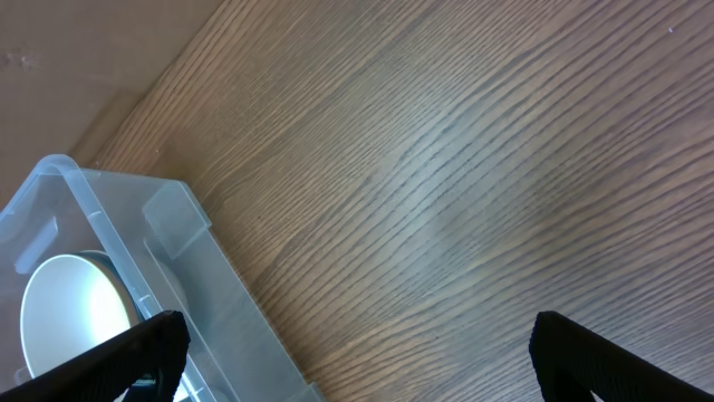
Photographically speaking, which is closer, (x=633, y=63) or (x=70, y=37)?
(x=633, y=63)

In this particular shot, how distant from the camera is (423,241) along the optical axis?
1.080 ft

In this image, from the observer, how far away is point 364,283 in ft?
1.151

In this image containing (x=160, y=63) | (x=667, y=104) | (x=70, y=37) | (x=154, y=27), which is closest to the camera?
(x=667, y=104)

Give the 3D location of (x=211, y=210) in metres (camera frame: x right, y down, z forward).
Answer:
(-0.162, 0.012, 0.411)

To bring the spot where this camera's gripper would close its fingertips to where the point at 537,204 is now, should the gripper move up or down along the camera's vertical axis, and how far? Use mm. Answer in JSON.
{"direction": "up", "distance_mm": 30}

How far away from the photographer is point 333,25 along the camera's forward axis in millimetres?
347

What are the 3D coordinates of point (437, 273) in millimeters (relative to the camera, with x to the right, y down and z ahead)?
(76, 66, 326)

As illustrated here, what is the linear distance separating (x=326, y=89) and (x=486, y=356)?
0.939ft

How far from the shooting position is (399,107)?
0.330 metres

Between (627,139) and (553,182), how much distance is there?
5.9 cm

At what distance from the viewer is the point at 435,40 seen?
316 millimetres

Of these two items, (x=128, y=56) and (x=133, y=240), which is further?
(x=128, y=56)

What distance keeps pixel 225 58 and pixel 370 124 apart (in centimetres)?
18.3

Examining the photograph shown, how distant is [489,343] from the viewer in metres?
0.314

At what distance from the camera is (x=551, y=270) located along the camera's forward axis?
0.965 ft

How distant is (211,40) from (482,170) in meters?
0.318

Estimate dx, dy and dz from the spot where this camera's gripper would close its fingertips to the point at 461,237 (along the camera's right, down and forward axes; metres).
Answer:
(0.094, -0.002, 0.223)

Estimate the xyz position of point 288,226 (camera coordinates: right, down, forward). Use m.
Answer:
(-0.068, 0.028, 0.377)

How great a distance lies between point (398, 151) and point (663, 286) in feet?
0.751

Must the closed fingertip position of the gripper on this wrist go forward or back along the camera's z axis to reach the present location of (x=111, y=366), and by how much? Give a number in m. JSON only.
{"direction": "back", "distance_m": 0.027}

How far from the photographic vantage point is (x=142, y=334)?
7.8cm

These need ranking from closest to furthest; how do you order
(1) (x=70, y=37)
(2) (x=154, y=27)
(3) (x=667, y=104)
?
(3) (x=667, y=104), (1) (x=70, y=37), (2) (x=154, y=27)

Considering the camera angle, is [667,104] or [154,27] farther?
[154,27]

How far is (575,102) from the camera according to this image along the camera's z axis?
28.2cm

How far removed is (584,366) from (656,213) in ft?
0.869

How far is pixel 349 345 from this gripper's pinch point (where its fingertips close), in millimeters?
287
